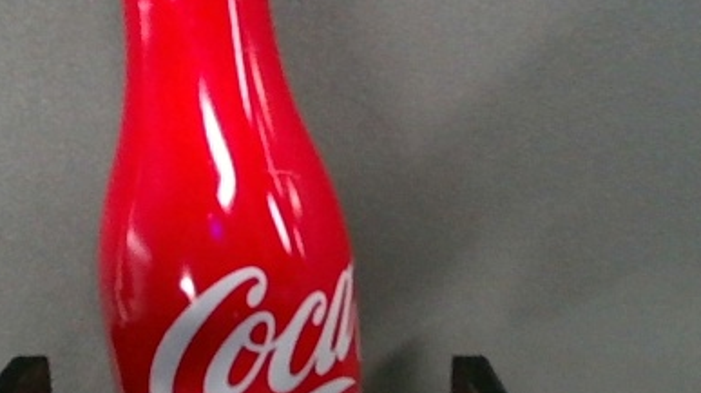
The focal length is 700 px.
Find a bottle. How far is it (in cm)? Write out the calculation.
Location: (225, 252)
Opposite edges: (102, 221), (337, 205)
Span in pixels = √((337 − 102)² + (221 − 205)²) = 236 px
Real span ≈ 4.3 cm
Depth = focal length × real span ÷ span in pixels = 700 × 4.3 ÷ 236 = 12.8 cm
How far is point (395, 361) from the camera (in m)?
0.172
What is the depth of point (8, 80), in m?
0.159
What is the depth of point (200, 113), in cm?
11.9
